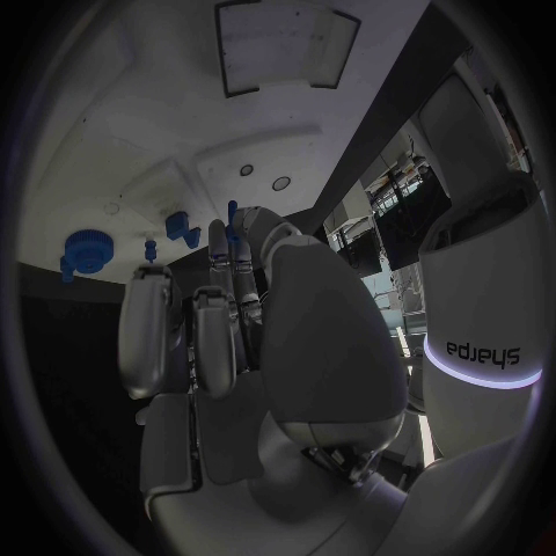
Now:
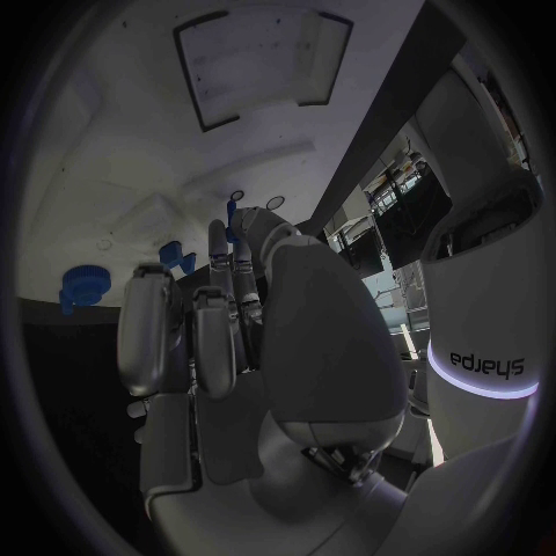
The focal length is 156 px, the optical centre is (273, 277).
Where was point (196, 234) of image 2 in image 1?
[203, 207]
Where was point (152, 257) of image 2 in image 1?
[158, 227]
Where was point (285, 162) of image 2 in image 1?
[294, 142]
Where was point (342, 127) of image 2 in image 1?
[348, 116]
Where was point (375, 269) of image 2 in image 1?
[374, 269]
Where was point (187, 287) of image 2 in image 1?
[189, 269]
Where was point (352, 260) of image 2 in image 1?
[351, 258]
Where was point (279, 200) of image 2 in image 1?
[285, 181]
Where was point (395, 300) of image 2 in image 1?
[392, 303]
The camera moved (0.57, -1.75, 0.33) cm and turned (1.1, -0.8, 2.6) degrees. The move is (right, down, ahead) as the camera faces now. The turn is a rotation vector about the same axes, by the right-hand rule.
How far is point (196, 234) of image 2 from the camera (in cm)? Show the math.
Match in image 1: (203, 207)
Lens distortion: too large to triangulate
Depth by eye ~ 15.3 cm
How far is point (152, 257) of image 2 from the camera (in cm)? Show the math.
Match in image 1: (158, 227)
Lens distortion: too large to triangulate
Depth by eye ~ 13.9 cm
